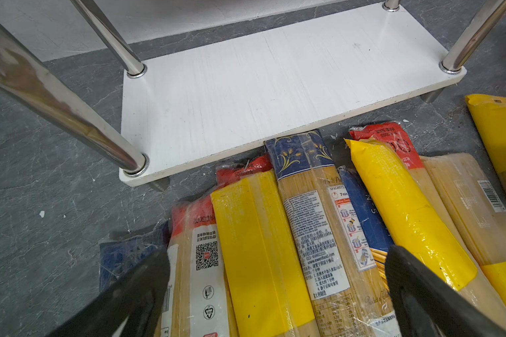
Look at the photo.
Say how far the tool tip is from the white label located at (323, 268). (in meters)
0.137 m
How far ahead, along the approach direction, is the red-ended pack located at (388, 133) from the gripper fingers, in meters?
0.224 m
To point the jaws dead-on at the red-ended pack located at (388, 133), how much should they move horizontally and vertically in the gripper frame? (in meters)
Right: 0.161 m / down: 0.051 m
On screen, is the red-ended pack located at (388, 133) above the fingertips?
Yes
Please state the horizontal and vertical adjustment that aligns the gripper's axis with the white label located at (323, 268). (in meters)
Right: 0.044 m / down: 0.108 m
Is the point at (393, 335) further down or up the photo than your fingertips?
Down
